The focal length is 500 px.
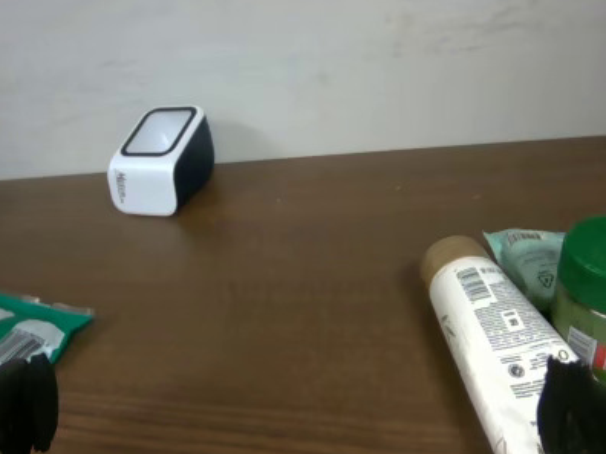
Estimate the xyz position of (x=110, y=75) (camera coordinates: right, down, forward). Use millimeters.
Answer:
(-247, -194, 619)

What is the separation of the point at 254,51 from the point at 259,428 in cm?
43.7

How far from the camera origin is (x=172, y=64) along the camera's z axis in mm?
603

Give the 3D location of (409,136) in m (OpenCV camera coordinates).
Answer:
(0.130, -0.112, 0.615)

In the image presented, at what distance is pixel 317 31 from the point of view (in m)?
0.56

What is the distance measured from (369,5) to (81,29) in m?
0.35

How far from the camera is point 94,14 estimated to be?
1.911ft

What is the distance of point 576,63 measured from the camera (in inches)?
21.72

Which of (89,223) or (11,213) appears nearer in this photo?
(89,223)

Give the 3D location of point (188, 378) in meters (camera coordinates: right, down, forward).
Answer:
(-0.078, 0.103, 0.339)

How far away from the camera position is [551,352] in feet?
0.83

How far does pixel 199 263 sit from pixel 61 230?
0.678 ft

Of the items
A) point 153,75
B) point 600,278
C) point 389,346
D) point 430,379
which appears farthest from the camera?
point 153,75

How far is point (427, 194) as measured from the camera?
20.20 inches

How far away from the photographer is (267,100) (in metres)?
0.61

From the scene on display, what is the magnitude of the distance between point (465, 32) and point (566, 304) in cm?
37.7

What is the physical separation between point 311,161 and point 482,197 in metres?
0.22

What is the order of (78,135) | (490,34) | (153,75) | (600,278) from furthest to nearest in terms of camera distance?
(78,135), (153,75), (490,34), (600,278)

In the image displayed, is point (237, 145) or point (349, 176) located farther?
point (237, 145)

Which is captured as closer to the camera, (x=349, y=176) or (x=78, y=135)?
(x=349, y=176)

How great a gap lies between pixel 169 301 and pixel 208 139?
255mm

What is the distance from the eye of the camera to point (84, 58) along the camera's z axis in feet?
2.01

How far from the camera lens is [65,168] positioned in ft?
2.29
